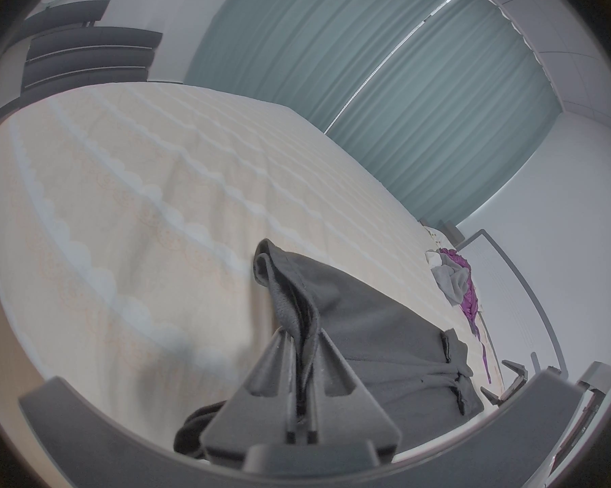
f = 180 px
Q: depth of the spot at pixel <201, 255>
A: Around 12.3cm.
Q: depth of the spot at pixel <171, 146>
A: Around 16.2cm.
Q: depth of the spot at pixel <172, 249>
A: Around 11.0cm.
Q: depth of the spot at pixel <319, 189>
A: Around 34.6cm.
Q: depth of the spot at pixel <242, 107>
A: Around 42.8cm.
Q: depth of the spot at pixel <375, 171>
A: Around 150.7cm.
